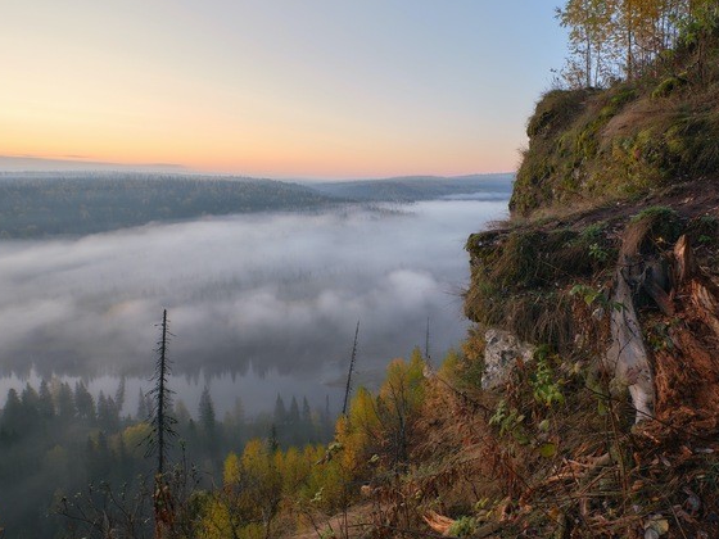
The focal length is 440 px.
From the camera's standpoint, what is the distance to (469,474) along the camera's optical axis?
15.1ft

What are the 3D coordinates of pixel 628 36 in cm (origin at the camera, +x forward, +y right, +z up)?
(1740, 1152, 995)

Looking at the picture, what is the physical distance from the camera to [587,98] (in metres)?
15.4

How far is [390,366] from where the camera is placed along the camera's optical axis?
42.0 m

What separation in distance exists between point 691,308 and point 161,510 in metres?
4.50

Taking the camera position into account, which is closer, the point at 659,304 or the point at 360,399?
the point at 659,304

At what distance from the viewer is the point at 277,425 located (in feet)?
264

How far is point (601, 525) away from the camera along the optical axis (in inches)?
112

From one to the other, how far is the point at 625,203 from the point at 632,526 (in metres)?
7.65

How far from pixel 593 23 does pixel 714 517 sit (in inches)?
873

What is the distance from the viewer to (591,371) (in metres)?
4.04

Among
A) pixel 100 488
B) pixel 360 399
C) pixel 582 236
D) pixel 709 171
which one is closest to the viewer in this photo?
pixel 100 488

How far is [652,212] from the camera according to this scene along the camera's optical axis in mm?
6009

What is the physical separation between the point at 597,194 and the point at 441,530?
381 inches

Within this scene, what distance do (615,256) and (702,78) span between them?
7881mm

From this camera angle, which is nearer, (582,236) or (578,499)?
(578,499)

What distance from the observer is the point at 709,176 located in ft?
26.6

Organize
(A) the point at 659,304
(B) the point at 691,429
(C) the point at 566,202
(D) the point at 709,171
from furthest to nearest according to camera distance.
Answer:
1. (C) the point at 566,202
2. (D) the point at 709,171
3. (A) the point at 659,304
4. (B) the point at 691,429

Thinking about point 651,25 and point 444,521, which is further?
point 651,25

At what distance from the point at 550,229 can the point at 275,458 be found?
114ft

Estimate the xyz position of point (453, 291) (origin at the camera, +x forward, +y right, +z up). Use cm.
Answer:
(836, 186, -43)

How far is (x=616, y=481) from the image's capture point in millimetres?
3005

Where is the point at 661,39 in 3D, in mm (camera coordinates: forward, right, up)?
(15198, 11380, 8656)
